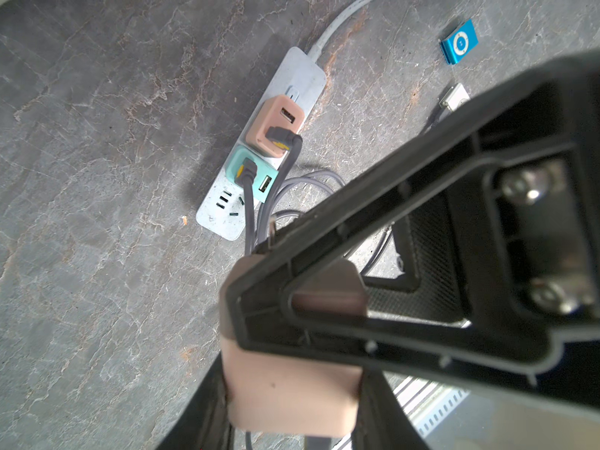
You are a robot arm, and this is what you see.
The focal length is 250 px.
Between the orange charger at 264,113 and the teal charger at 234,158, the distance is 4.0 centimeters.
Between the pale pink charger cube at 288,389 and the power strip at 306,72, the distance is 23.4 centimeters.
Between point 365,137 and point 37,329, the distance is 37.3 centimeters.
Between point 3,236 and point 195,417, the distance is 26.5 centimeters.
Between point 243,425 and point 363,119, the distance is 28.2 centimeters.
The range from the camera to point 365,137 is 29.1 centimeters.
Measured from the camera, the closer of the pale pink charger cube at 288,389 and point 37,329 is the pale pink charger cube at 288,389.
